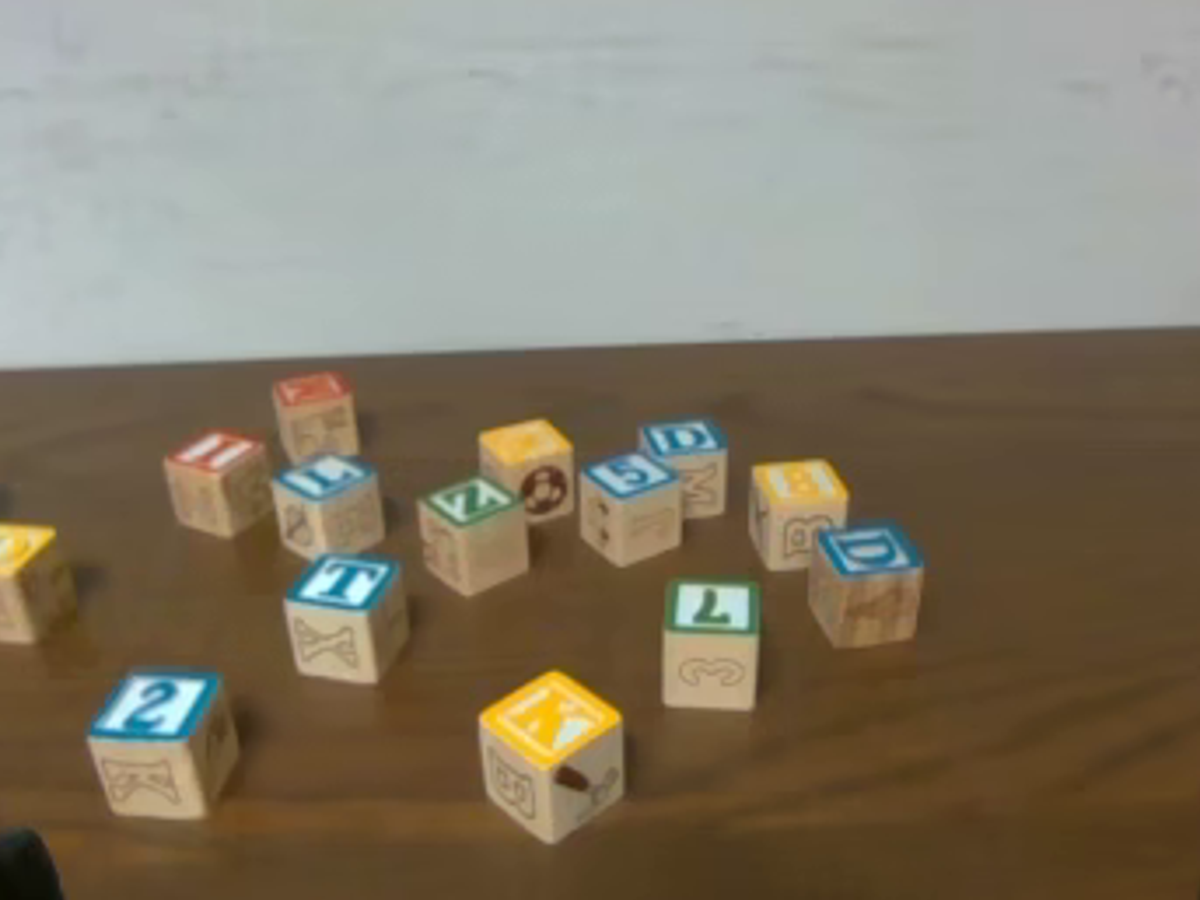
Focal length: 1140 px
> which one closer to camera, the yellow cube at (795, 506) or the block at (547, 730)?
The block.
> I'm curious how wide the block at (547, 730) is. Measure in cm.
4.4cm.
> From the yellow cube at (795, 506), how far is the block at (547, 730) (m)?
0.149m.
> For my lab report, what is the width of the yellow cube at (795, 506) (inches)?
1.4in.
